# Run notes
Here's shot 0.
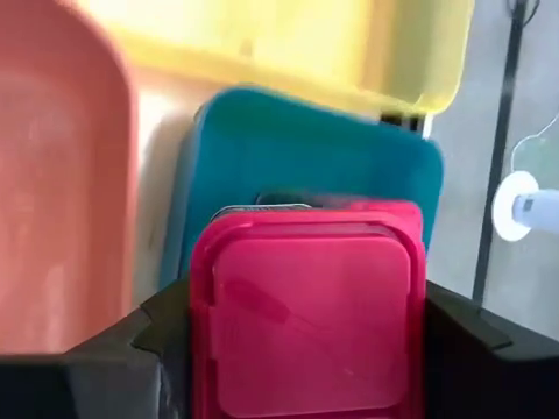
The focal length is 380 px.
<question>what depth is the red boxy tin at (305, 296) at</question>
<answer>approx. 6.9 centimetres</answer>
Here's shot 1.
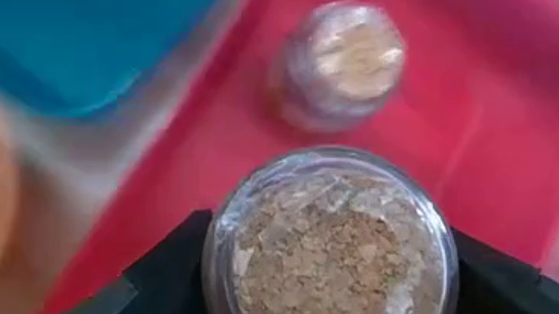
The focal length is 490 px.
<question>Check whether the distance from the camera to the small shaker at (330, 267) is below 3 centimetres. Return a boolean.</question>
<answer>false</answer>
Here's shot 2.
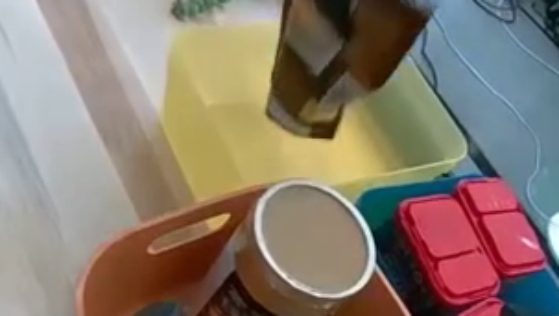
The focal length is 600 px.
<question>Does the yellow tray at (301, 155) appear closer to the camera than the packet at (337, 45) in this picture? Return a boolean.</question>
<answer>false</answer>
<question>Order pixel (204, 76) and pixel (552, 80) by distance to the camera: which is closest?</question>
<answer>pixel (204, 76)</answer>
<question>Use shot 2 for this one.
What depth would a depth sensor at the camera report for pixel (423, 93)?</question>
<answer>approx. 44.8 centimetres</answer>
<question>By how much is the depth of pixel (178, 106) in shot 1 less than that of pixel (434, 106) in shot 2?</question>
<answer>24.1 centimetres</answer>
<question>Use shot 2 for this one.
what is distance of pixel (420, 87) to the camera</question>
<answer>approx. 44.9 centimetres</answer>
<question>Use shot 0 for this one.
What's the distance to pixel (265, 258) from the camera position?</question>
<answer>approx. 6.8 centimetres</answer>
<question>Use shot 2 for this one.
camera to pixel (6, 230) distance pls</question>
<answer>approx. 32.3 centimetres</answer>
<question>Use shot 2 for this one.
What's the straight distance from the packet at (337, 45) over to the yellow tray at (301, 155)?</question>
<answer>approx. 13.3 centimetres</answer>
